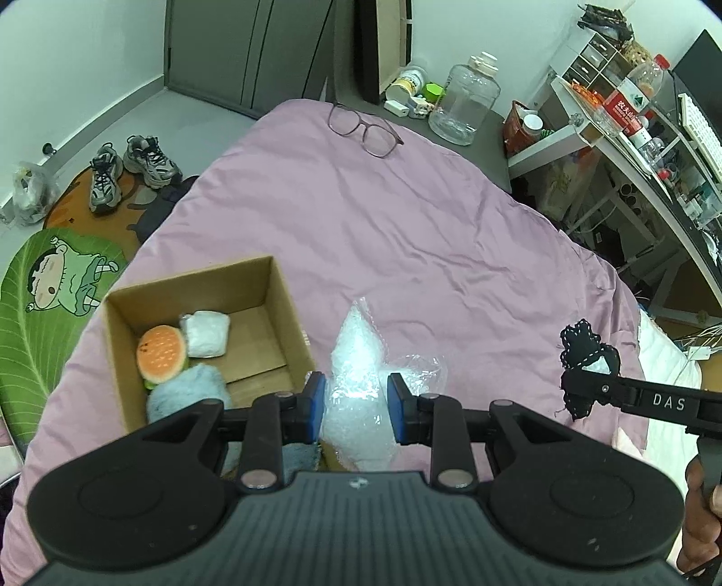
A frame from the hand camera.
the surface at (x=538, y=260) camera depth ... 0.525 meters
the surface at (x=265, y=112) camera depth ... 1.164 meters
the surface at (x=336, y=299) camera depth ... 0.386 meters
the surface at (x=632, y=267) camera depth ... 0.903 meters
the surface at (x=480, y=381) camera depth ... 0.385 meters
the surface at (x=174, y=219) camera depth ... 0.363 meters
